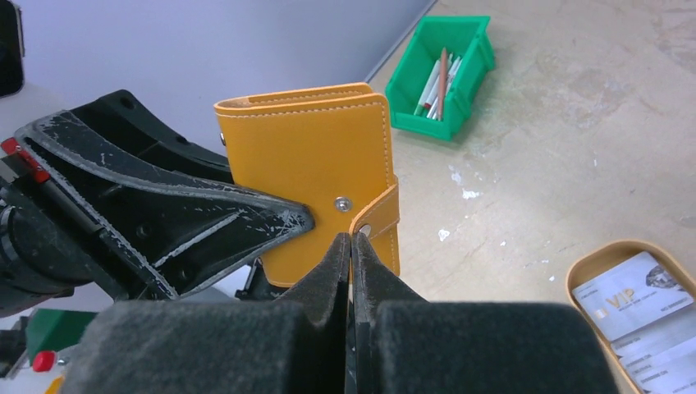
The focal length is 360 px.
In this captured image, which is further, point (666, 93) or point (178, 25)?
point (178, 25)

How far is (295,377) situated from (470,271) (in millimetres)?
486

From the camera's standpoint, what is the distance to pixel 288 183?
6.63 inches

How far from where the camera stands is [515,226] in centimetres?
47.5

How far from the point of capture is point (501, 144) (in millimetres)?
523

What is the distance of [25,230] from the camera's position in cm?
16.8

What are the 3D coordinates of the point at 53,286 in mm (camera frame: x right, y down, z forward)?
(-160, 45, 187)

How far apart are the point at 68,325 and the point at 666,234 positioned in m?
1.38

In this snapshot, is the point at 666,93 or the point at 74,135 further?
the point at 666,93

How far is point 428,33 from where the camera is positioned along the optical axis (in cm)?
58.3

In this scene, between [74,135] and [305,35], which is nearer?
[74,135]

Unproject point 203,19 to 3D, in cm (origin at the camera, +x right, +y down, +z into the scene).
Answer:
(-23.5, -28.5, 54.8)

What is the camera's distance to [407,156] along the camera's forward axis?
60.6 cm

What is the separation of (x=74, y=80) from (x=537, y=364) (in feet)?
2.17

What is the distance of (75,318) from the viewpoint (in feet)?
3.41

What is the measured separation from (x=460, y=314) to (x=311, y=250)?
0.16m

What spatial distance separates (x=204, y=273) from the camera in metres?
0.18

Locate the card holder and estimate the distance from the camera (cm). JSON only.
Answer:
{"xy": [308, 164], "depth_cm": 16.3}
